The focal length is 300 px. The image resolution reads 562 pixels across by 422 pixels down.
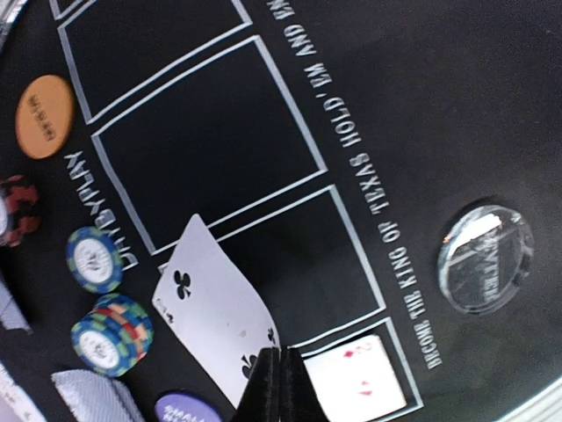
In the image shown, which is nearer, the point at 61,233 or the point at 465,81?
the point at 465,81

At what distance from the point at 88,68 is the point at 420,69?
16.8 centimetres

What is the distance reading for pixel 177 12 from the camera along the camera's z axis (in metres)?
0.119

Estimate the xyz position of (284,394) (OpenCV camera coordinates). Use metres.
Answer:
(0.002, 0.048, 0.067)

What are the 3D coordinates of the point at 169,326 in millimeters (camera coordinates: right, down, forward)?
(-61, 67, 151)

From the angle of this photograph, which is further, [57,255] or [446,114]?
[57,255]

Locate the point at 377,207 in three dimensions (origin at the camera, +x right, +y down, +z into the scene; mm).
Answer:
(45, 0, 132)

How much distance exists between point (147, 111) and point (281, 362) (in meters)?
0.122

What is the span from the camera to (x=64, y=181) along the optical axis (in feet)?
0.454

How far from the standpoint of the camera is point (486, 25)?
0.110m

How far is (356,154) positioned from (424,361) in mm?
126

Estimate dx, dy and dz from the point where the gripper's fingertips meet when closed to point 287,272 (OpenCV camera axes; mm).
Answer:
(4, -21, 47)

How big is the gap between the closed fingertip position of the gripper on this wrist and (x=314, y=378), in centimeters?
7.2

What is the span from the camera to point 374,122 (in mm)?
125

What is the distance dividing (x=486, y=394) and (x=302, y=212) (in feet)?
0.620

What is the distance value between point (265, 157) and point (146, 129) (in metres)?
0.060

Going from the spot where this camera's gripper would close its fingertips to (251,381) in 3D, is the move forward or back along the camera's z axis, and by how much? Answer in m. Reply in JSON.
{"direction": "back", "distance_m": 0.024}

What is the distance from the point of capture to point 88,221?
0.142 m

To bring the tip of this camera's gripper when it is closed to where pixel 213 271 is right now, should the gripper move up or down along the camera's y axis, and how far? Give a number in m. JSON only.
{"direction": "up", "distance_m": 0.023}

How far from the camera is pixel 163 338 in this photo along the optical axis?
0.153 m

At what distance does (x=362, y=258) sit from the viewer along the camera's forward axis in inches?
5.41

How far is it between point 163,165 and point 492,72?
172 mm

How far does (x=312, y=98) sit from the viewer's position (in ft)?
0.410

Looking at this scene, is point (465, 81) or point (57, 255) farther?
point (57, 255)

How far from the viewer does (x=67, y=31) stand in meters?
0.122
